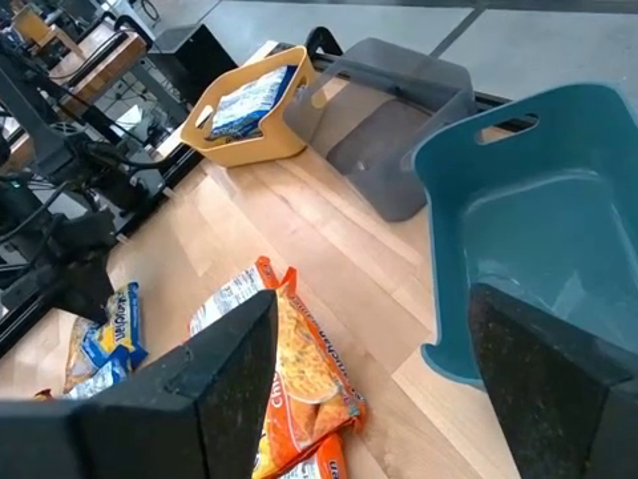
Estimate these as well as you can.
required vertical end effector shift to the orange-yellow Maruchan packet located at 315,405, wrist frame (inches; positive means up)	-7
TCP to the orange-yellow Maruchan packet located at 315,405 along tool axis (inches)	6
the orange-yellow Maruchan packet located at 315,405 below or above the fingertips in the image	below
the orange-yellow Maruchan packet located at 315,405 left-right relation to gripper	left
